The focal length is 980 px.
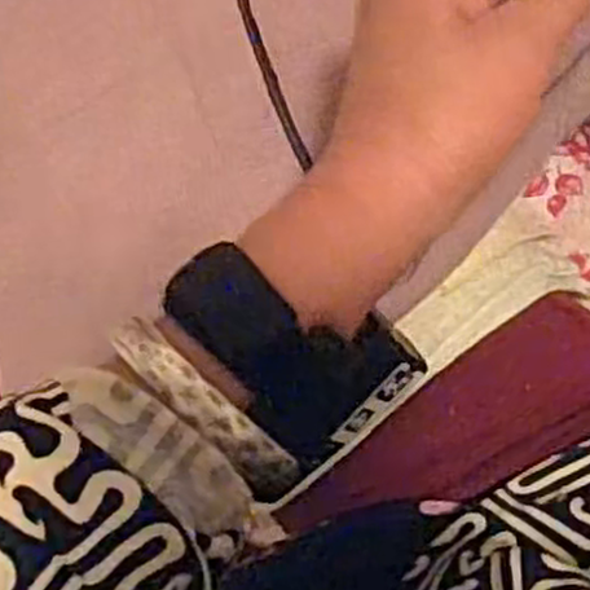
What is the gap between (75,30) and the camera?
424mm

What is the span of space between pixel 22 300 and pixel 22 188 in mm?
45

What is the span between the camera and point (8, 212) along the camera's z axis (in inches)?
16.34

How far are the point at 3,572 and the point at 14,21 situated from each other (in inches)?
10.18

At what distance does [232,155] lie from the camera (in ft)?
1.28

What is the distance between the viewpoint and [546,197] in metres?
0.49

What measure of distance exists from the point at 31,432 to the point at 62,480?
0.049 ft

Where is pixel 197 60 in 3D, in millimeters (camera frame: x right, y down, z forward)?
(-40, -98, 408)

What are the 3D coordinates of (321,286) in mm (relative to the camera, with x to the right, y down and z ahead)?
(8, -3, 275)

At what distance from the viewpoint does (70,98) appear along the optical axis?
413 mm

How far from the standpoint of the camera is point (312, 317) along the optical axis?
0.28 metres

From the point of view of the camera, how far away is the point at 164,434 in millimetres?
268

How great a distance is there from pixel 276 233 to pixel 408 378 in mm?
84

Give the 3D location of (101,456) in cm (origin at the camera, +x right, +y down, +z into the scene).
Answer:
(-4.7, 3.9, 26.2)

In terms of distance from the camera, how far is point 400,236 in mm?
282

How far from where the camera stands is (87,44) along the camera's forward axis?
1.377 feet
